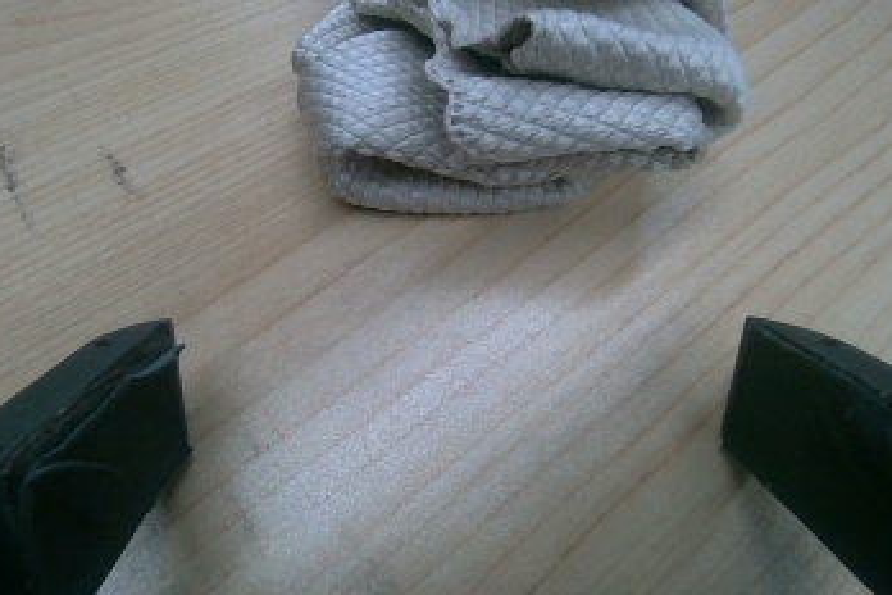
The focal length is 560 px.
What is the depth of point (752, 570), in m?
0.088
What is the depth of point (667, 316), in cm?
10.7
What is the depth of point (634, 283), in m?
0.111
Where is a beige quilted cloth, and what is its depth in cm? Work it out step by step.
Pixel: (483, 101)
Edge pixels: (301, 106), (744, 106)
Span in pixels = 744 - 301 = 443 px
Physical span ≈ 7.1 cm
Depth = focal length * physical span / span in pixels = 560 * 7.1 / 443 = 9.0 cm
